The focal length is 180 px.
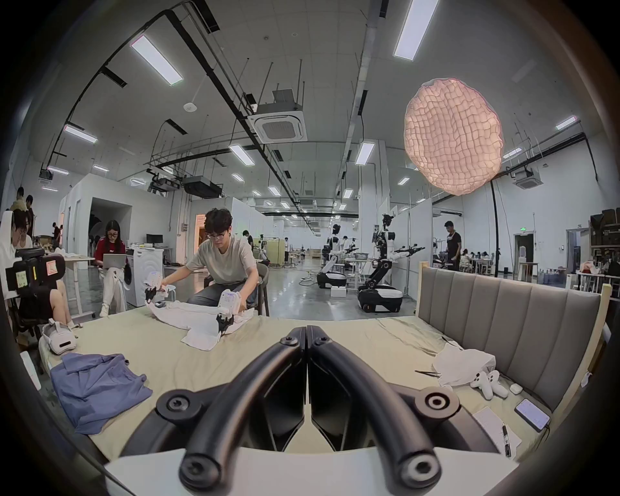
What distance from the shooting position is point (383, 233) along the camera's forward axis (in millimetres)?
2673

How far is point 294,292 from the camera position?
393.4 centimetres

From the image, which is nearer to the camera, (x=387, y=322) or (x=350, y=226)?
(x=387, y=322)

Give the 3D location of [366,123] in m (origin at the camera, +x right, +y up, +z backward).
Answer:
(1.844, 4.100, -4.930)

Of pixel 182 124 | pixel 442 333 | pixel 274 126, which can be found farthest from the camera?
pixel 182 124

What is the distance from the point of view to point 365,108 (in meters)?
4.249

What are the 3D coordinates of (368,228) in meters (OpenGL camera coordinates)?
(1.981, 0.691, -6.016)

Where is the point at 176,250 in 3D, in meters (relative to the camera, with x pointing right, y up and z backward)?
(-5.480, -0.093, -6.260)

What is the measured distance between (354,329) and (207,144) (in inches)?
297.49

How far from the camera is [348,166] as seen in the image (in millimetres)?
6933

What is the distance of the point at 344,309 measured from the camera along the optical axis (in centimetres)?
276.0

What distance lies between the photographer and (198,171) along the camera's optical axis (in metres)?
6.518

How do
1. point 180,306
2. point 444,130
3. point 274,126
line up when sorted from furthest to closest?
point 274,126 > point 180,306 > point 444,130

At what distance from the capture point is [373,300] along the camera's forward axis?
2.540 metres

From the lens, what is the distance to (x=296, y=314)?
2.602 m

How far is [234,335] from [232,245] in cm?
75.8

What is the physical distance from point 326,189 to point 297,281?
16.223ft

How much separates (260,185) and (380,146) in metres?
5.497

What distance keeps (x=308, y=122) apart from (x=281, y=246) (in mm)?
4715

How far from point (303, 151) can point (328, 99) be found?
2.936 m

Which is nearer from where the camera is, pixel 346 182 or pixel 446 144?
pixel 446 144

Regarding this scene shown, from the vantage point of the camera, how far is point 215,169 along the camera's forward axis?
6949 millimetres

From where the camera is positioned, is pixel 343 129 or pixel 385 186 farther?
pixel 385 186
